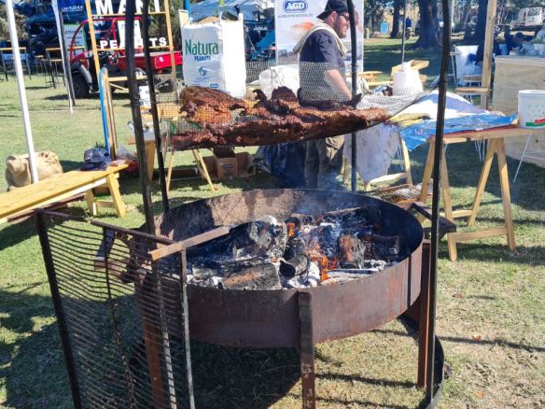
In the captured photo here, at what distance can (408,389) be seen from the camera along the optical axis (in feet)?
10.6

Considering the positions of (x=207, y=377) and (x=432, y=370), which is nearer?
(x=432, y=370)

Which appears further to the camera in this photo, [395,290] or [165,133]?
[165,133]

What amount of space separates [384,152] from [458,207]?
45.6 inches

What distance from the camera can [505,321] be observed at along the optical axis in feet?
12.6

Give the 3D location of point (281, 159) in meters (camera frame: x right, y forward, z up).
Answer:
(0.13, 7.53, 0.64)

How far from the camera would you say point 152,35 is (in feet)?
86.1

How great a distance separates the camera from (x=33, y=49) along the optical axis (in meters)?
22.2

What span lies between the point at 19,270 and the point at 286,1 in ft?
21.9

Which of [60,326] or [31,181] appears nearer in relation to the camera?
[60,326]

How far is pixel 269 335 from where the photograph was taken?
2.48 meters

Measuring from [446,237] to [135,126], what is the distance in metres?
3.57

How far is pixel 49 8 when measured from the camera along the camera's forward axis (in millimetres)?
25483

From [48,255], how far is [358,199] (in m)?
2.21

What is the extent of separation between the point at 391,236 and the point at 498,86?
574 centimetres

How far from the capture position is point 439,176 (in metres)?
2.68

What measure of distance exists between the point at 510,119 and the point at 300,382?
3.08m

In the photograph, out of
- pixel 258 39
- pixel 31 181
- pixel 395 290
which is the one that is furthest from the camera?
pixel 258 39

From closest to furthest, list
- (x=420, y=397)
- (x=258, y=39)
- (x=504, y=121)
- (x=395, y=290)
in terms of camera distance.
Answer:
(x=395, y=290), (x=420, y=397), (x=504, y=121), (x=258, y=39)

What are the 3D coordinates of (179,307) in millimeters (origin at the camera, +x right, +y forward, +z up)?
(-390, 2270, -434)

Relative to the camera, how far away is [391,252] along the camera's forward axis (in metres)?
3.36

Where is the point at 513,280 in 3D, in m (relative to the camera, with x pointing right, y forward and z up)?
(2.00, 4.39, -0.63)

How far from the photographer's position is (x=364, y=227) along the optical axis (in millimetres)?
3749
